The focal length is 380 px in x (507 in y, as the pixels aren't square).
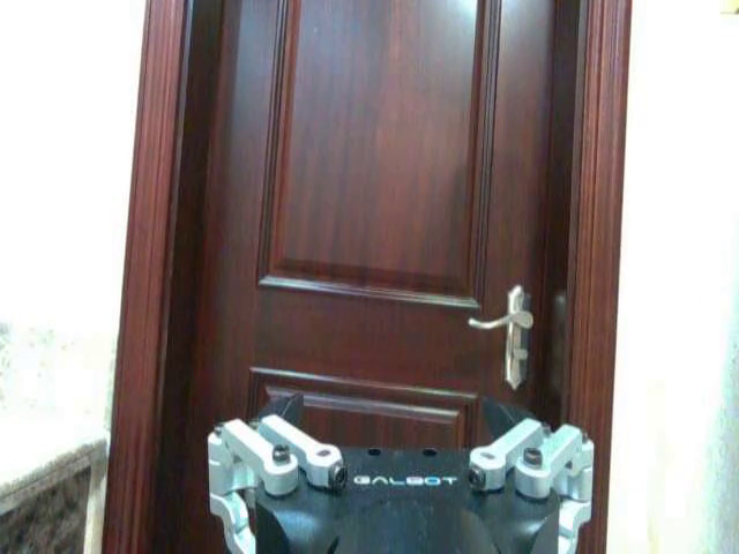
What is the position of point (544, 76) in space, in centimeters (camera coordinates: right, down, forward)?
(33.9, -30.4, 73.9)

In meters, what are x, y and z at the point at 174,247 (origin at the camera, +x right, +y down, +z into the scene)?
(-0.346, -0.045, 0.659)

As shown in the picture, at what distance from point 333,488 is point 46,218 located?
2.618 feet

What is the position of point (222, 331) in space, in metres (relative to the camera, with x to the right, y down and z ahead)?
(-0.296, 0.074, 0.743)

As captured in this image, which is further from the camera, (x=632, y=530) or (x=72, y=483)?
(x=632, y=530)

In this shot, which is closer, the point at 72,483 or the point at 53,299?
the point at 72,483

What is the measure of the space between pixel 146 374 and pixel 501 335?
638 mm

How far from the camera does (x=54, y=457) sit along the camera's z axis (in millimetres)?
490

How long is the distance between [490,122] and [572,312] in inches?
12.35

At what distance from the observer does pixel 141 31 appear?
26.94 inches

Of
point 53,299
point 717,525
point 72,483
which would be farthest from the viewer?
point 53,299

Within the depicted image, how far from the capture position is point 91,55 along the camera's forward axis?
2.244 feet

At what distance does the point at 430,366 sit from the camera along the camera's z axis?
72.6 cm

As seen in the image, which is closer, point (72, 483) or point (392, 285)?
point (72, 483)

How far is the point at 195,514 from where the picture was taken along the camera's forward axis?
0.729m

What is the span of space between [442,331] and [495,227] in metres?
0.184

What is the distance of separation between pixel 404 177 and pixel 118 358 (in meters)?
0.565

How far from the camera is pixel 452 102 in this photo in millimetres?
745

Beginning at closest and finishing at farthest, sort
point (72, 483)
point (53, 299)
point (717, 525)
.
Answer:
point (72, 483) < point (717, 525) < point (53, 299)

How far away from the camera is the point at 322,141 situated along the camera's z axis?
0.750 m

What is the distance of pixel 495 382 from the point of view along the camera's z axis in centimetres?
72.1

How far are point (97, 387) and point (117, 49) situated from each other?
456 millimetres

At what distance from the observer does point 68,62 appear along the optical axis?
686 millimetres
